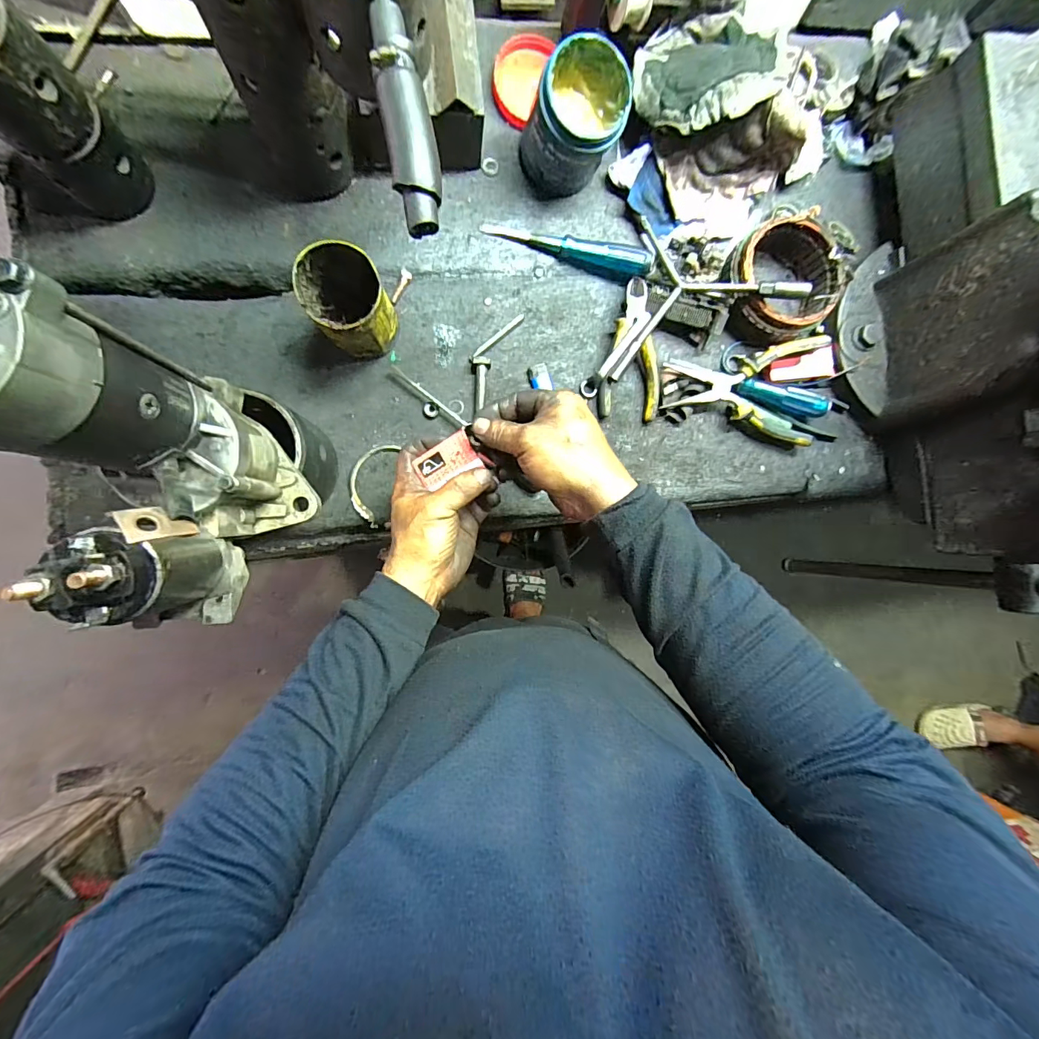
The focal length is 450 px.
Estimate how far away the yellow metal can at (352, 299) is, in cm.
45.3
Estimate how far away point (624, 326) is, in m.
0.517
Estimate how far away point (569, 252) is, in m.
0.502
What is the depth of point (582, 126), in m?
0.428
